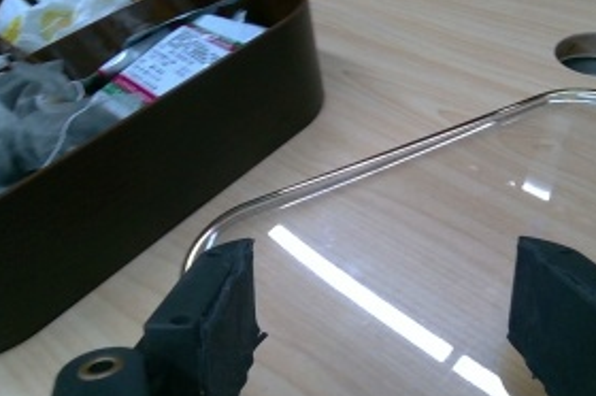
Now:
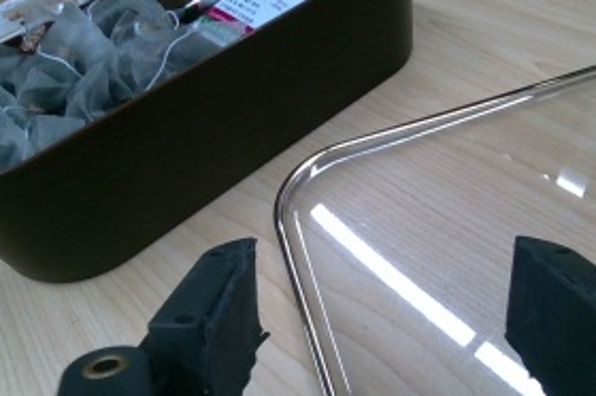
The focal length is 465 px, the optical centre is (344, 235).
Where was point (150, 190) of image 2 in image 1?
[52, 264]
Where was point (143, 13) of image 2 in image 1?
[47, 86]
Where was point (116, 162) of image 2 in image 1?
[10, 243]
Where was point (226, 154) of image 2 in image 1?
[133, 221]
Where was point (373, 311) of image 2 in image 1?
[275, 372]
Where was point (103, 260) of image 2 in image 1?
[8, 336]
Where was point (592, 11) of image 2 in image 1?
[491, 58]
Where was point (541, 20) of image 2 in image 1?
[445, 68]
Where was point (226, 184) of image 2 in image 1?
[137, 248]
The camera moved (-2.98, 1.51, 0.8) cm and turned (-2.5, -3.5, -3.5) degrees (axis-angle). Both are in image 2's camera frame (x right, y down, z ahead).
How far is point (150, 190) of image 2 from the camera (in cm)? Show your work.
In image 1: (52, 264)
Lens distortion: small
Without the rotation = (52, 264) rotated by (2.5, 3.5, 3.5) degrees = (90, 227)
Shift in x = 90 - 150 = -60 px
Pixels from centre = 90 - 344 = -254 px
Depth = (focal length * move right - pixels from centre * move ahead) / shift = (465 * (-2.98) - (-254) * 0.8) / (-60) = (-1385.7 - (-203.2)) / (-60) = -1182.5 / (-60) = 19.7 cm
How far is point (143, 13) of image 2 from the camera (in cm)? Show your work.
In image 1: (47, 86)
Lens distortion: small
Without the rotation = (47, 86) rotated by (2.5, 3.5, 3.5) degrees = (91, 52)
Shift in x = 91 - 143 = -52 px
Pixels from centre = 91 - 344 = -253 px
Depth = (focal length * move right - pixels from centre * move ahead) / shift = (465 * (-2.98) - (-253) * 0.8) / (-52) = (-1385.7 - (-202.4)) / (-52) = -1183.3 / (-52) = 22.8 cm
